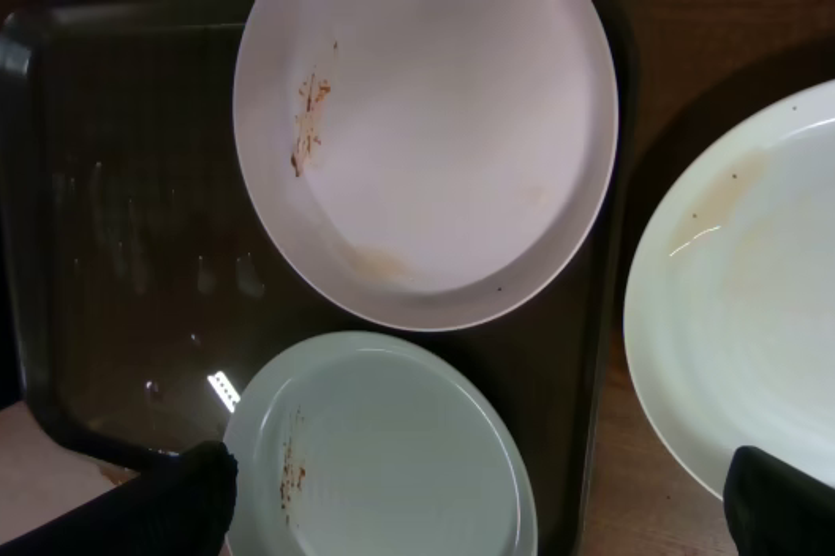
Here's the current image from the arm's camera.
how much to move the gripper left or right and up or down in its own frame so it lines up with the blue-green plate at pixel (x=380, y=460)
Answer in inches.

2.2 in to the left, then 5.7 in down

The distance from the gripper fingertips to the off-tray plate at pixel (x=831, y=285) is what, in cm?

18.5 cm

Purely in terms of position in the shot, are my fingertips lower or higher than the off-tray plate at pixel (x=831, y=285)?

lower

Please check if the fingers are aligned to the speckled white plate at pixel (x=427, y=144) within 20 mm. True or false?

false

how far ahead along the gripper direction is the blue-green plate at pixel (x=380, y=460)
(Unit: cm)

15.3 cm

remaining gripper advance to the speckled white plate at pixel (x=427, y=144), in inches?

7.4 in

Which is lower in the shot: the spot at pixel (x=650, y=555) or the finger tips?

the spot at pixel (x=650, y=555)

